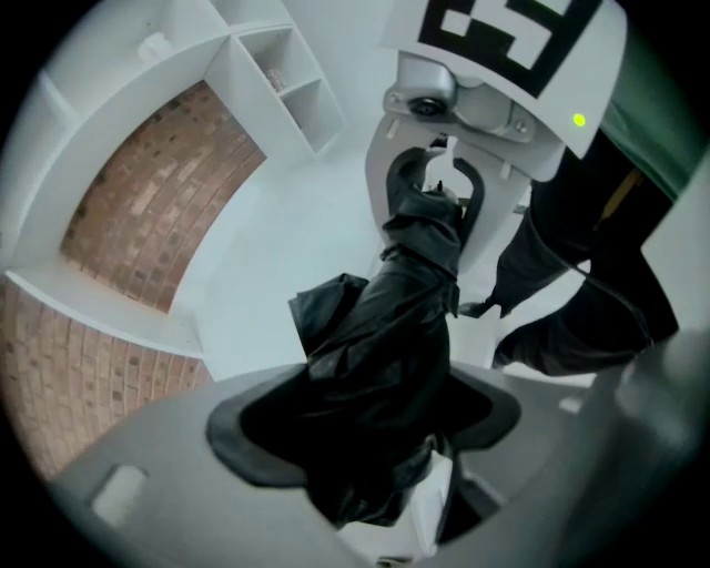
Weighing point <444, 240> against point <234, 347> for camera distance, the nearer is point <444, 240>.
From the viewpoint of this photo, point <213, 242> is 46.1 centimetres away.
The picture puts point <366, 233> at a depth of 38.2 centimetres.
The distance separating point <292, 220> and point <354, 233> is roughly 19.6 centimetres.
The depth of point <354, 233> is 38.5 centimetres.
Of point <292, 220> and point <409, 180>, the lower depth value goes to point <409, 180>.
distance from point <409, 180> to point <444, 240> is roughly 5.5 centimetres
The direct distance between point <366, 233> and point <213, 242> works out to 53.4 centimetres.
